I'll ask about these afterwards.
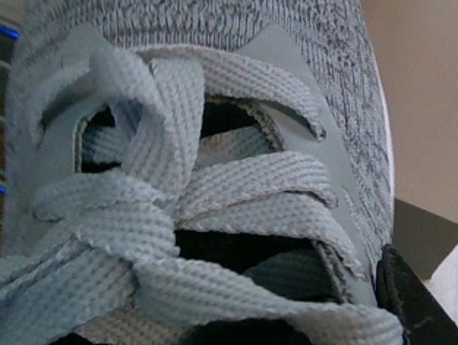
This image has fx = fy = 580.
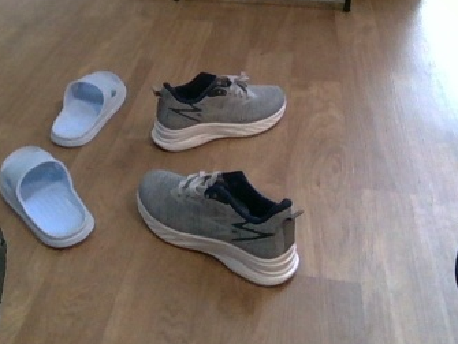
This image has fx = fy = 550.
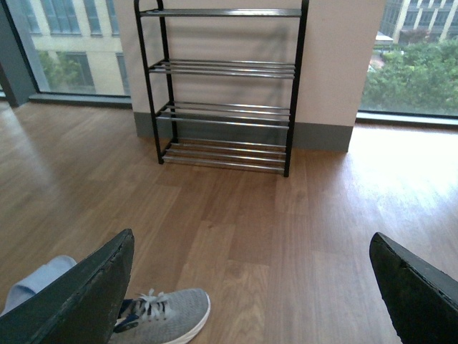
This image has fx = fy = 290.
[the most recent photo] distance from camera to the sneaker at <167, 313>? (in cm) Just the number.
56.7
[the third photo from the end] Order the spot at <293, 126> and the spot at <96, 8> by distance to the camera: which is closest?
spot at <293, 126>
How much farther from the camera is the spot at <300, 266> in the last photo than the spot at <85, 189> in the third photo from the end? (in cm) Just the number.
63.9
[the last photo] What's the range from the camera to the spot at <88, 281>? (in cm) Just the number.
7.1
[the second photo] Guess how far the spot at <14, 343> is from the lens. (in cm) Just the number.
66.0
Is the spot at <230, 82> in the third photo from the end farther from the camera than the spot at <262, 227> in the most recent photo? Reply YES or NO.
NO
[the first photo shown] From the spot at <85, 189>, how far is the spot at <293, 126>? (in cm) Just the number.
3.3
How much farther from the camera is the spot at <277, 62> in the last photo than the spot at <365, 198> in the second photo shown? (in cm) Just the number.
17.4
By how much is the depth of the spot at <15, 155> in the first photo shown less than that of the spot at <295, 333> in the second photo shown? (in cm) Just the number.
59.1
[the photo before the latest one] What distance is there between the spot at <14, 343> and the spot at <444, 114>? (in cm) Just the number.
90.2
